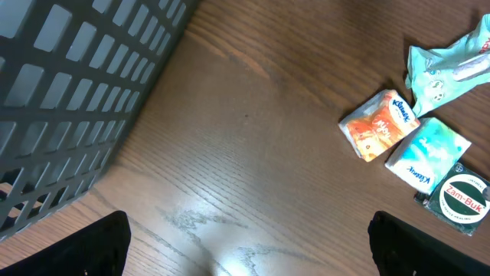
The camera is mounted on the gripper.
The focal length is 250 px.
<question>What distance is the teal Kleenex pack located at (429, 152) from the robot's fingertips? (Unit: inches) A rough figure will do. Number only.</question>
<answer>11</answer>
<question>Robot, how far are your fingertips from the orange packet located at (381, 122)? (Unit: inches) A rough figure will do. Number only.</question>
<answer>9</answer>
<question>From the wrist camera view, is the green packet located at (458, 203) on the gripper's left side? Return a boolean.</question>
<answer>false</answer>
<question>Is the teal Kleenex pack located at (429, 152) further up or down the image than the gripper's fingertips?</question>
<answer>up</answer>
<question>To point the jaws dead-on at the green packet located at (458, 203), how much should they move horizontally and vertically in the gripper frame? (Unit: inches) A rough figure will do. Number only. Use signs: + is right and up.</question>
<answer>[9, -5]</answer>
